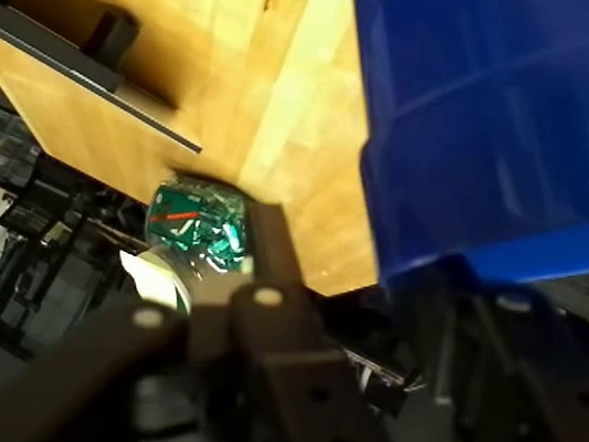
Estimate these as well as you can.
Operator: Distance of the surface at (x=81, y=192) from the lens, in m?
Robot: 5.954m
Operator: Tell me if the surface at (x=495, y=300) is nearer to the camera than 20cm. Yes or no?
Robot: yes
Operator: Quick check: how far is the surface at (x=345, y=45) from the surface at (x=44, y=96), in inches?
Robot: 26.4in
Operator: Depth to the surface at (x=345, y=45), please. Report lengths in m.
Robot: 0.484m
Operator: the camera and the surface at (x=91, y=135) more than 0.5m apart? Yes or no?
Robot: yes
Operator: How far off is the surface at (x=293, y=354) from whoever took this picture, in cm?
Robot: 10.7cm
